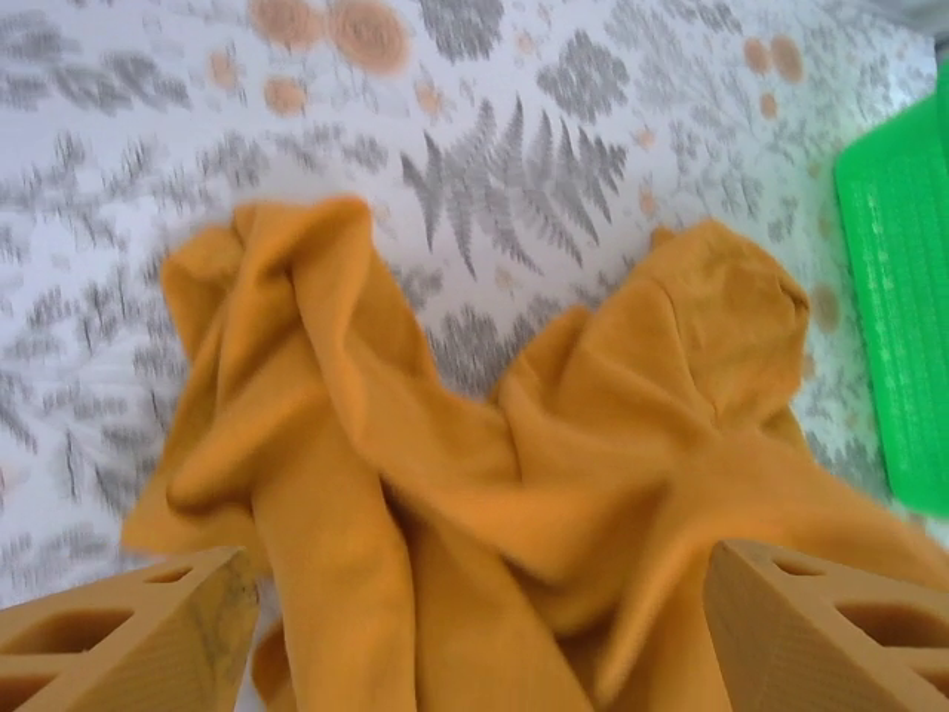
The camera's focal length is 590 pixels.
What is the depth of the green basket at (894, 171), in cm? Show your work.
Physical size ≈ 28.6 cm
Opposite edges: (891, 119), (891, 488)
Size in pixels = 488 - 119 = 369 px
Distance from the camera = focal length · physical size / size in pixels = 590 · 28.6 / 369 = 45.7 cm
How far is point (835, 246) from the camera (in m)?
0.470
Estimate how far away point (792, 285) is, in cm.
37.2
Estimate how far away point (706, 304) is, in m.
0.348
